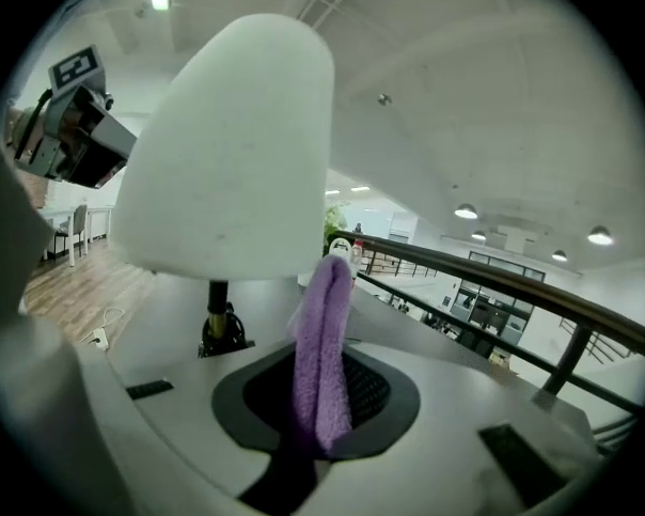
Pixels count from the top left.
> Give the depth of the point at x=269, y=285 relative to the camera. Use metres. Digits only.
0.55
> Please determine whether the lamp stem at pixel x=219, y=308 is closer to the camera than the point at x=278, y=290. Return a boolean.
true
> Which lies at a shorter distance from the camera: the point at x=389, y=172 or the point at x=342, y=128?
point at x=342, y=128
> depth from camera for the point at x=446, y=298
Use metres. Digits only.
5.65
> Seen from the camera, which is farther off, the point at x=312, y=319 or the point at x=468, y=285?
point at x=468, y=285
